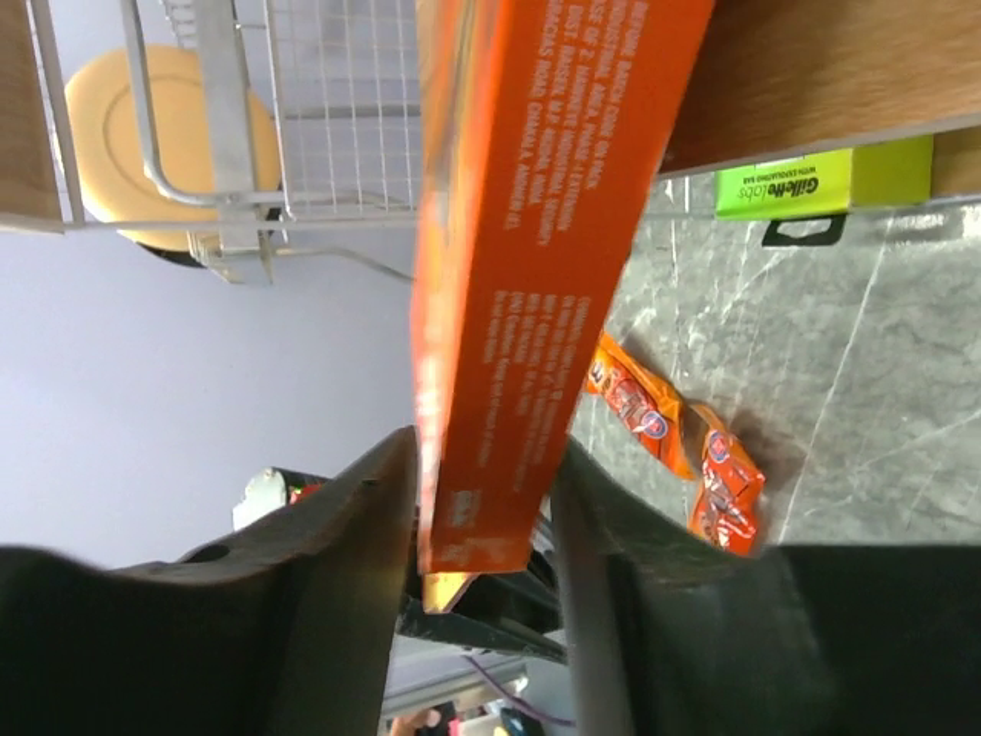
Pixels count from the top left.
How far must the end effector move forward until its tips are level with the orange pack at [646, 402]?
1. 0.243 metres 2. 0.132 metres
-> 1. 0.243 metres
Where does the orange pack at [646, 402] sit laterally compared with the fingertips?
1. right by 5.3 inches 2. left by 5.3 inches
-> 1. right by 5.3 inches
